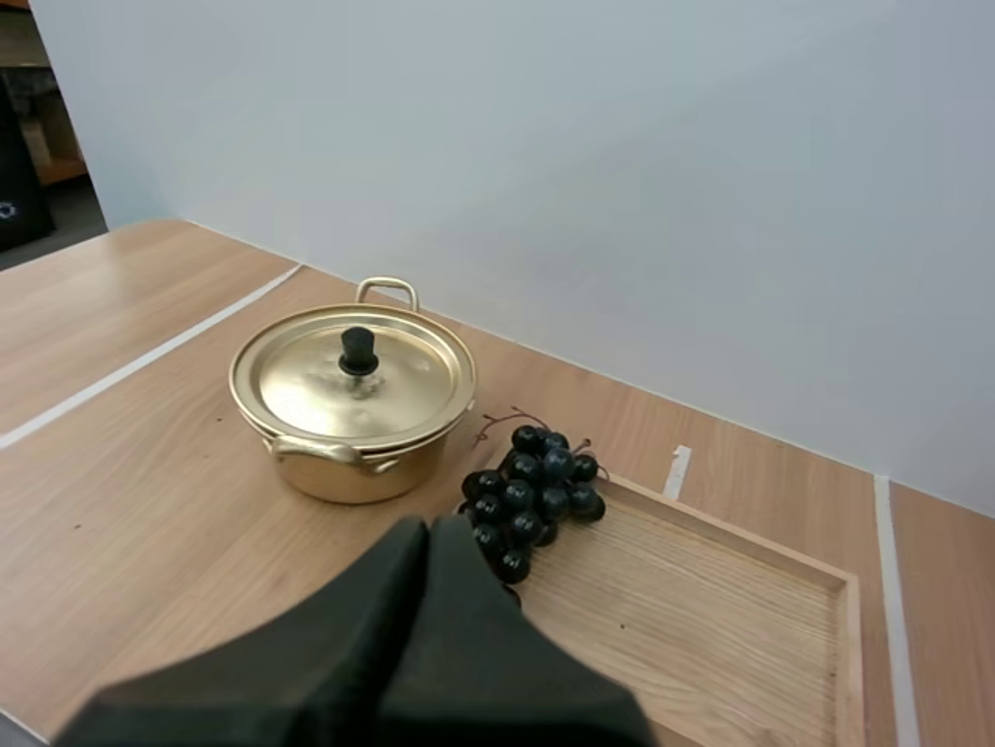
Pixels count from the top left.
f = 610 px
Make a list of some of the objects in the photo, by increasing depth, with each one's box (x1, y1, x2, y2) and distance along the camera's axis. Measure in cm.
black grape bunch: [459, 425, 606, 585]; 36.6 cm
wooden tray: [516, 478, 864, 747]; 37.1 cm
gold metal pot: [230, 277, 476, 504]; 40.1 cm

